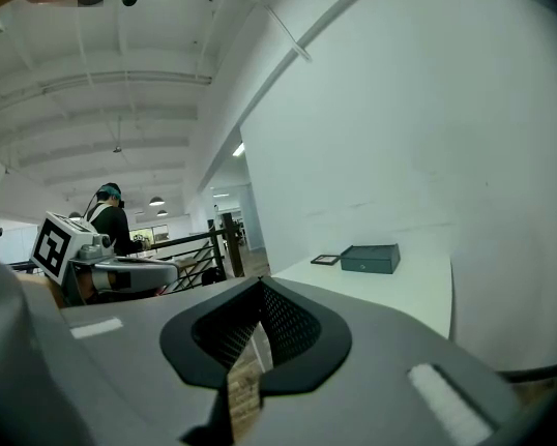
How far apart are point 404,265 and point 140,225 in real space, point to point (meters)?
approx. 5.95 m
How far apart are the box located at 371,258 and point 150,170 in real space, point to point (meters)?
approx. 5.41 m
How far apart are point 165,137 and point 330,102 in real space, point to point (meters)?
approx. 4.18 m
How far apart are point 210,164 and point 257,246 in real space, point to point (meters)?
approx. 2.79 m
Does the camera see point 404,265 from a shorter distance than point 165,137?
yes
The box located at 371,258 is how far from the camera (meters)?
approx. 0.62 m
Quick one: depth of point 140,225 (meters)?
approx. 3.93 m
Which is nearer in depth, point 257,246 or point 330,102?
point 330,102
